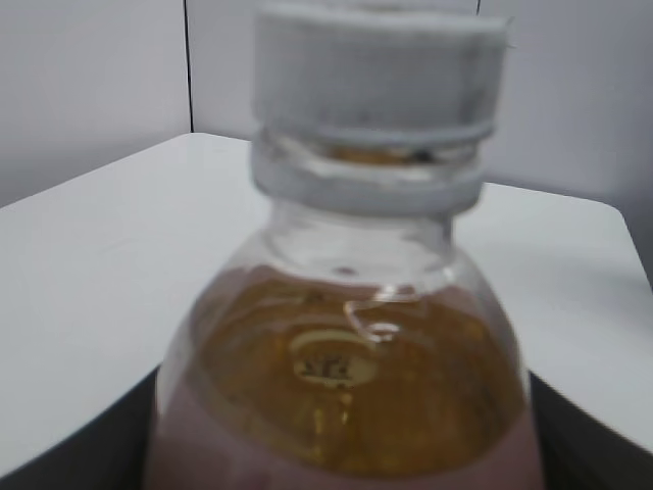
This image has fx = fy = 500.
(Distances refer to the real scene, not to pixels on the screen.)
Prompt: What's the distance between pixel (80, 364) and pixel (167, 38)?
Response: About 0.458 metres

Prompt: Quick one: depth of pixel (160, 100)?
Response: About 0.642 metres

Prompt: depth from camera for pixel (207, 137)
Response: About 0.655 metres

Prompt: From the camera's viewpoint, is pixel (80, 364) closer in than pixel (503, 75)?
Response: Yes

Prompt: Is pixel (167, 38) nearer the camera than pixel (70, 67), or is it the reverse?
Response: Pixel (70, 67)

